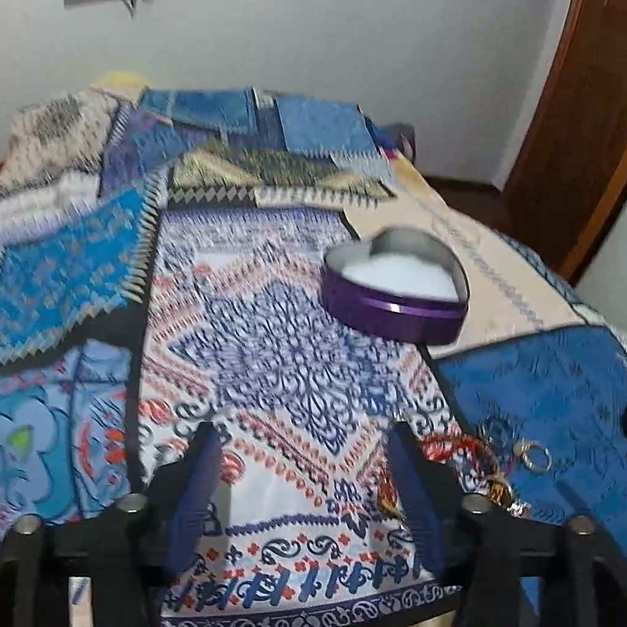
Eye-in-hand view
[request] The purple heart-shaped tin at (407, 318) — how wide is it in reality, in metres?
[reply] Around 0.094 m
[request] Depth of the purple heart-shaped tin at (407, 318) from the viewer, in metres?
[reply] Around 0.220 m
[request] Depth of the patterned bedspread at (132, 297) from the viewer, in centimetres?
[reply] Around 20.7 cm
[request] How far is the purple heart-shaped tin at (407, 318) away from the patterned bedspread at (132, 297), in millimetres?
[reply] Around 165 mm
